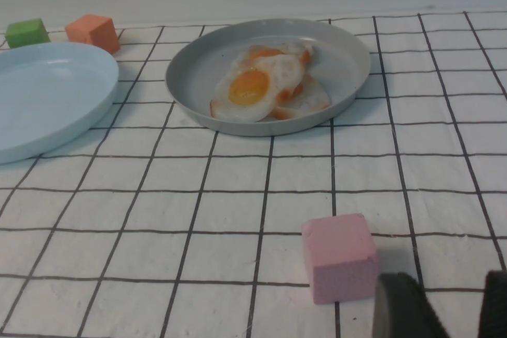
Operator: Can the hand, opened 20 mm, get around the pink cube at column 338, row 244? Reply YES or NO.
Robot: NO.
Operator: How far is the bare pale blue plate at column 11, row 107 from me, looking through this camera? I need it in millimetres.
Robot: About 457 mm.
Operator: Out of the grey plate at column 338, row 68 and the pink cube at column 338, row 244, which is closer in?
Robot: The pink cube.
